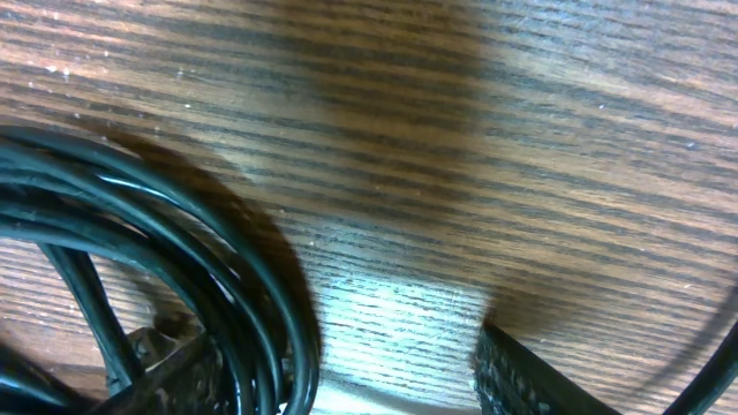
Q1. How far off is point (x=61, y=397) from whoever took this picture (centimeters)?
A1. Point (x=61, y=397) sits about 11.9 centimeters away.

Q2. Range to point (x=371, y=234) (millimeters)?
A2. It's about 87 millimeters away.

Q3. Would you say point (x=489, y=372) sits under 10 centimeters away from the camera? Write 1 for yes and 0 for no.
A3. 1

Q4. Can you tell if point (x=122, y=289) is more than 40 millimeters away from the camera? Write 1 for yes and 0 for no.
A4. 1

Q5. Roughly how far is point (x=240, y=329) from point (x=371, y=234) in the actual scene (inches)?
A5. Just about 1.6 inches.

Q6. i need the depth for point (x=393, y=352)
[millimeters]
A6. 100 millimeters from the camera.

